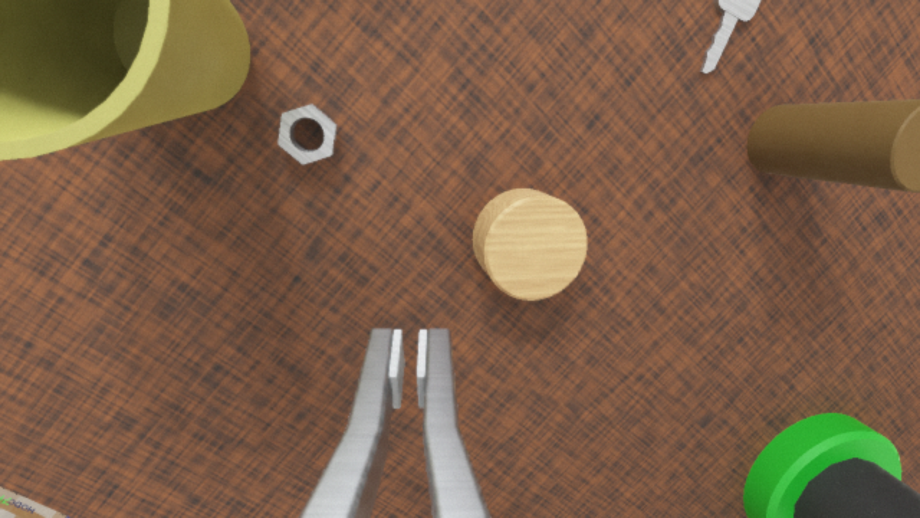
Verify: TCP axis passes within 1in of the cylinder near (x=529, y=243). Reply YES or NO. NO
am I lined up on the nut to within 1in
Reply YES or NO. NO
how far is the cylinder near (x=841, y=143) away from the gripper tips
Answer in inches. 6.9in
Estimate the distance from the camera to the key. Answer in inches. 7.8in
